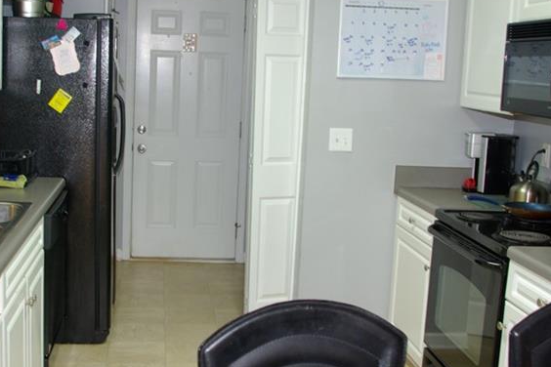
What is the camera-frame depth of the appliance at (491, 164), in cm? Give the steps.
Edge pixels: (491, 132), (491, 195)
True size across the view ≈ 33.9 cm
Size in the image = 195 − 132 = 63 px
Focal length ≈ 750 px
Depth = focal length × true size / size in the image = 750 × 33.9 / 63 = 403.6 cm
